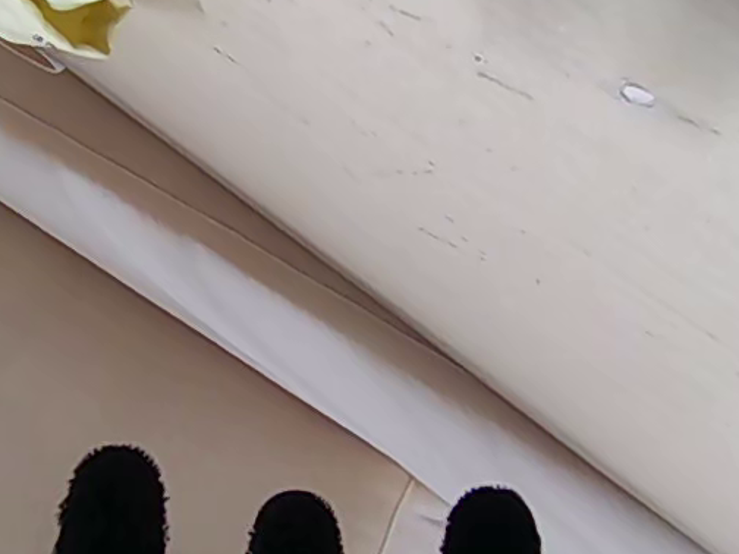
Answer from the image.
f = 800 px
> Give me the range from the camera to the point at [673, 534]. A rough figure will do. Spell it out.
Four hundred forty-five millimetres.
> Is the point at [480, 343] in front of the point at [229, 198], as seen from the camera? True or false?
True.
> what is distance of the point at [637, 361] to the camera
A rough figure will do. Spell it out.
Three hundred twenty-three millimetres.
> I want to know how far the point at [417, 324] is from the camera. A rough figure will do. Spell it out.
Four hundred eighty-seven millimetres.
> Give me the range from the camera to the point at [311, 226]. A rough figure will do. Spell it out.
Four hundred eighty-six millimetres.
